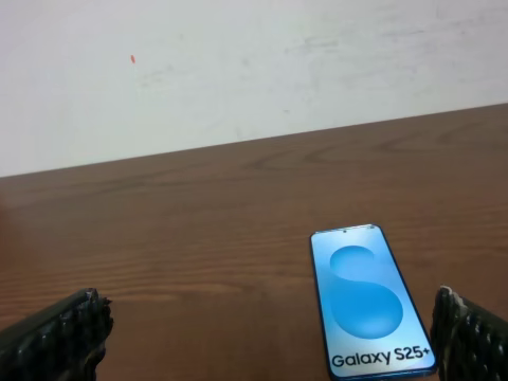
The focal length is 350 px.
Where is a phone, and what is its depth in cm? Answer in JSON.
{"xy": [378, 344], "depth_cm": 24.6}
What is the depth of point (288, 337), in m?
0.271
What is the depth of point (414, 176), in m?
0.440
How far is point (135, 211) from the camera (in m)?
0.468
